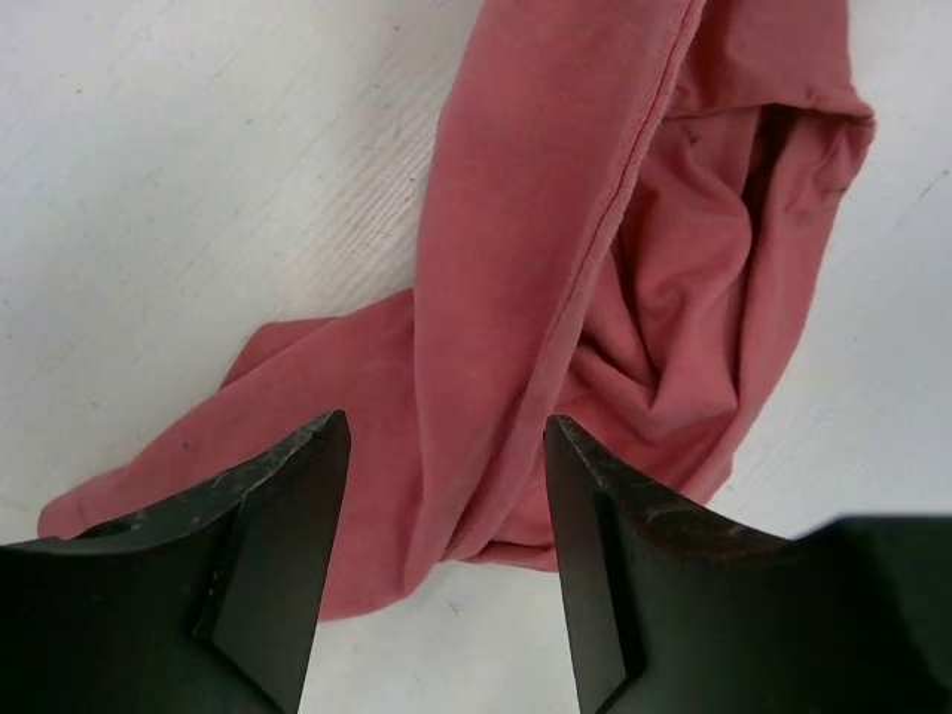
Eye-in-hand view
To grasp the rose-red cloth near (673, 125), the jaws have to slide right.
